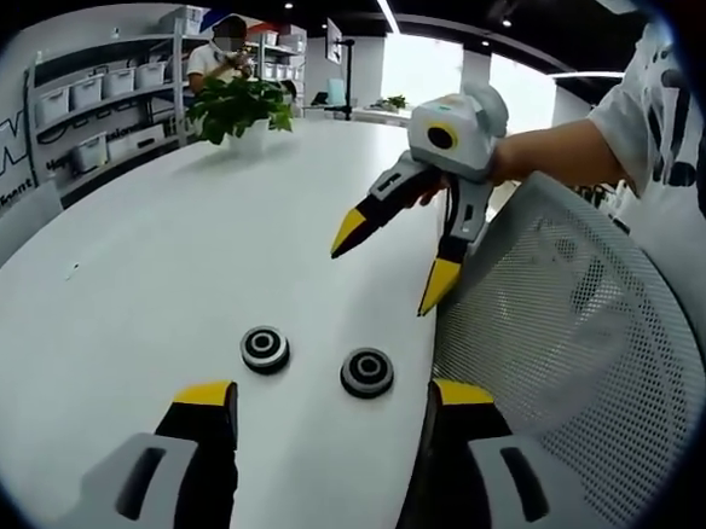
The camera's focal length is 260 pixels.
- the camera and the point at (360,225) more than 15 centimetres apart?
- yes
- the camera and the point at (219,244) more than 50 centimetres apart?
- no
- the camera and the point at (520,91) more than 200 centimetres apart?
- yes
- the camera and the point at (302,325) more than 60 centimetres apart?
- no
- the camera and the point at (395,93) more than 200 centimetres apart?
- yes
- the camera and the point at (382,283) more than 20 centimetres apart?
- yes
